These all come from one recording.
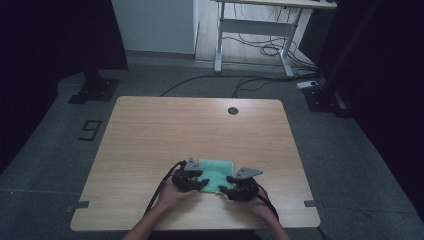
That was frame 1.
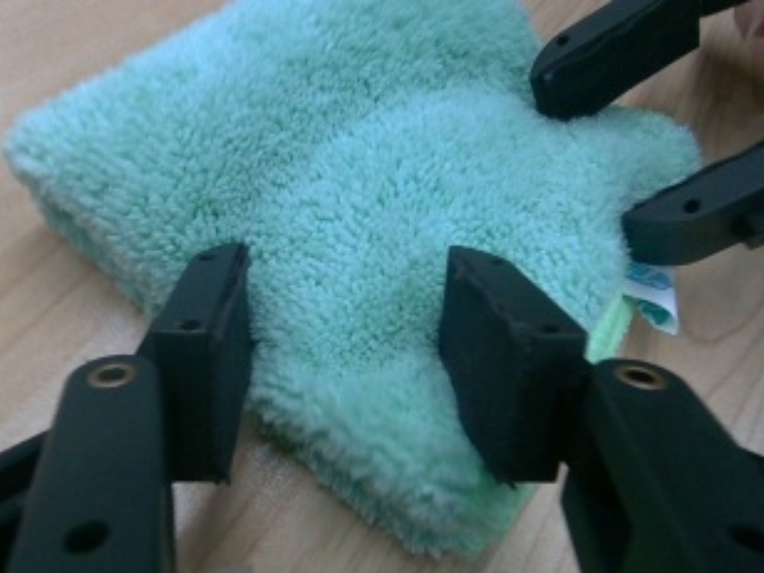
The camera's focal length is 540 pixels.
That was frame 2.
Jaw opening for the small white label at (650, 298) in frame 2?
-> 10 mm
